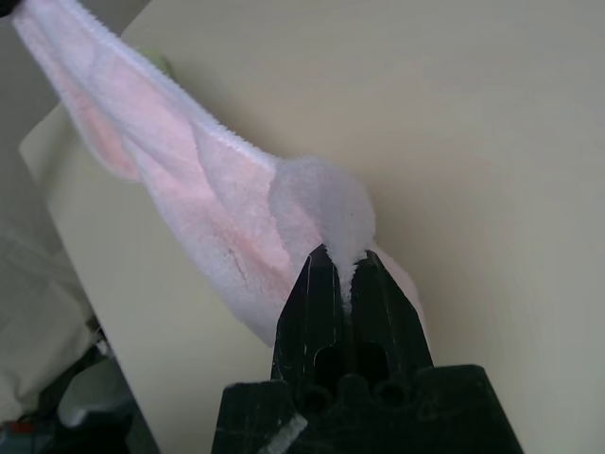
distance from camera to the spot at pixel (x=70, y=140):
50.6 cm
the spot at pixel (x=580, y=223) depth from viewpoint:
22.6 cm
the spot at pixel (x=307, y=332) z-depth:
8.6 cm
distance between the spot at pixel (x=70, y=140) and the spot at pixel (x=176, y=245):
29.6 cm
